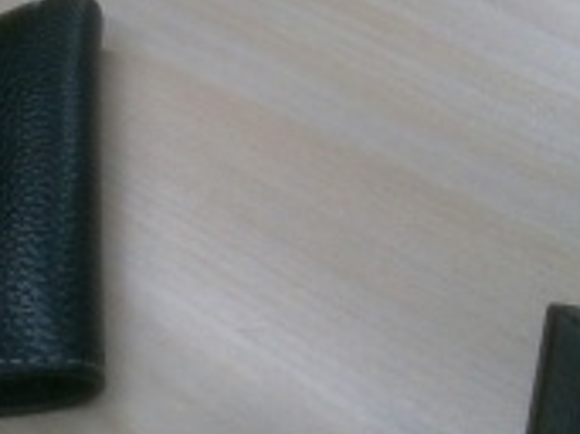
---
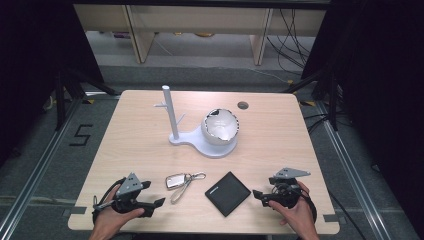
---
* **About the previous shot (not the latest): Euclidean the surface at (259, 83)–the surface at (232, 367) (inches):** 2.8
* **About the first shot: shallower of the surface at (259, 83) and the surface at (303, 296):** surface at (303, 296)
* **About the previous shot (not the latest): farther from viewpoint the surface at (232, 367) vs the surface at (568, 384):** surface at (232, 367)
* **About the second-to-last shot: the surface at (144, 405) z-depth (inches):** 5.3
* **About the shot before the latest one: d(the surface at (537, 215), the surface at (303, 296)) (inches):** 1.9
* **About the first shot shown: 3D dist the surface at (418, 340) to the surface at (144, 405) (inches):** 2.1
